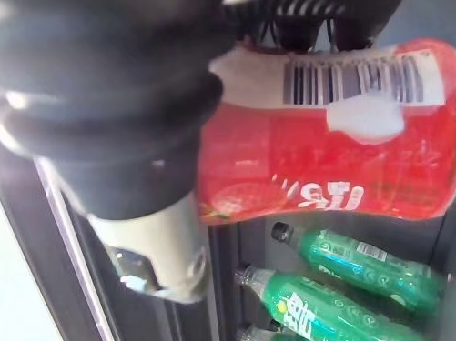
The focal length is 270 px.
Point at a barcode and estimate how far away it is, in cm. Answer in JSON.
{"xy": [363, 81], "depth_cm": 7.5}
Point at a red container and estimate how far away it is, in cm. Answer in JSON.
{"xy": [330, 153], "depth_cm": 7.8}
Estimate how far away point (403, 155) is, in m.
0.07
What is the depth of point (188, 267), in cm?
7.5
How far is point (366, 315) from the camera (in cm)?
27.3
